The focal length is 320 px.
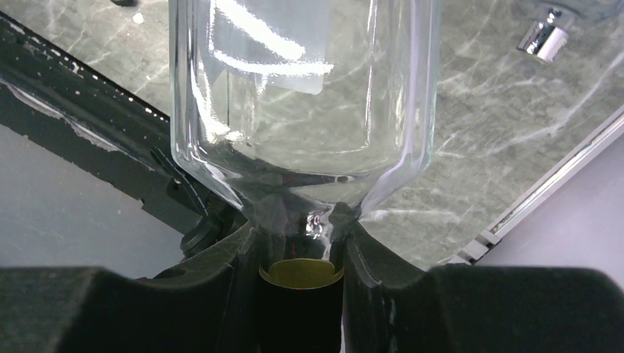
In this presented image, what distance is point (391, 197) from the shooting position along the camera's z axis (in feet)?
1.173

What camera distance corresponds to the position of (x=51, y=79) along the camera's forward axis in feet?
1.102

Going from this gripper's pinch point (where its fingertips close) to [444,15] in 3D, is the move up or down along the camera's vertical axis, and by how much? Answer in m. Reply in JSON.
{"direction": "up", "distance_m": 0.160}

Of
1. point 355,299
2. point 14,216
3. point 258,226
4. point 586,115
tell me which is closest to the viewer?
point 355,299

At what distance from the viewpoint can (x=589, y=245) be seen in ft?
1.070

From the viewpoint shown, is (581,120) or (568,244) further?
(568,244)

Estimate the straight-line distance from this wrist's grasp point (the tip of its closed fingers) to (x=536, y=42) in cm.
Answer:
21.2

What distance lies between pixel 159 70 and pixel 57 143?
0.528ft

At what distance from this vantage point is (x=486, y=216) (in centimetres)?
35.8

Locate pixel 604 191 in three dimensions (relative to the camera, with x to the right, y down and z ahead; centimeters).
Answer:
(29.0, 1.7, 32.0)

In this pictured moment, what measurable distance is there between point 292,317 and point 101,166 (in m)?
0.384

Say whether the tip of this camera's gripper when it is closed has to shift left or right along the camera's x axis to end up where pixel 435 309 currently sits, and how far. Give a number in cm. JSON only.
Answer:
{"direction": "right", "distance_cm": 1.9}

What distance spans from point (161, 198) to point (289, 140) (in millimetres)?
311

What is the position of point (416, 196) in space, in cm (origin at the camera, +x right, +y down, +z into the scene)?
(10.9, 2.4, 35.5)

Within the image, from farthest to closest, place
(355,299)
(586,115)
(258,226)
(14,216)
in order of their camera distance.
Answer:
(14,216) > (586,115) > (258,226) > (355,299)

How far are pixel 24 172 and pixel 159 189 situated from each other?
171 mm

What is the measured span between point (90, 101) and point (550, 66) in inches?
18.18

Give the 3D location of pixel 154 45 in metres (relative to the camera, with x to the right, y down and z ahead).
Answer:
(-0.161, -0.127, 0.313)

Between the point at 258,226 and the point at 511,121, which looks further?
the point at 511,121

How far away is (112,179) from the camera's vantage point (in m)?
0.376

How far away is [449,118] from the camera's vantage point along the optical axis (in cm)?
31.7

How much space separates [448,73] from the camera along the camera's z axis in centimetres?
30.0

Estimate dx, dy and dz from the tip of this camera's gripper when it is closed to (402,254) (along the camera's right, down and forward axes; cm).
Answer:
(11.0, 7.9, 24.0)

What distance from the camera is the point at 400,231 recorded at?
14.79 inches

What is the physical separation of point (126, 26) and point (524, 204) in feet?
1.479

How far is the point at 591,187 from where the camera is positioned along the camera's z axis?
1.066ft
